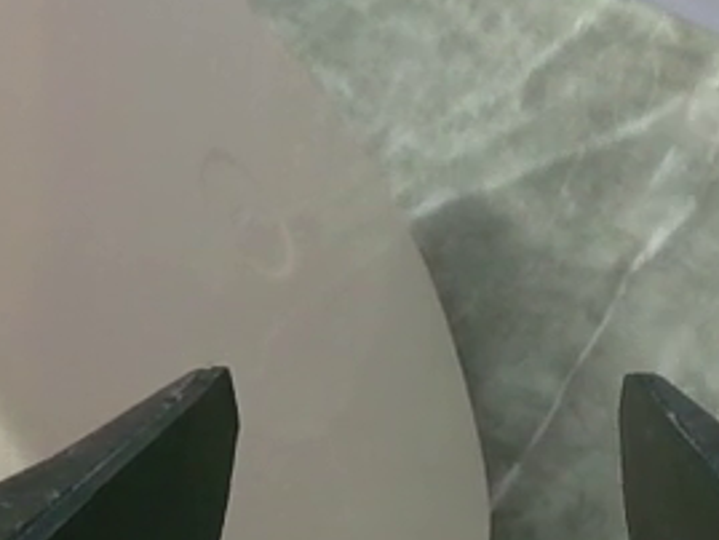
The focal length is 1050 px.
Prompt: how far apart the surface at (359, 249) and the surface at (279, 220)
Roughly is fine.
Response: 45 mm

Prompt: between the surface at (298, 14) and the surface at (664, 394) which is further from camera
Response: The surface at (298, 14)

Prompt: camera to the surface at (279, 220) distance pls
Roughly is fine.
Response: 281 mm

Prompt: How far from the camera would you say the surface at (637, 402) is? Roughly is fine.
Response: 136 mm

Prompt: how far is it the surface at (578, 140) to the surface at (469, 201)
Roughly is fine.
Response: 51 mm

Prompt: Give me the depth of the surface at (469, 201). Roughly is fine.
Response: 422 mm

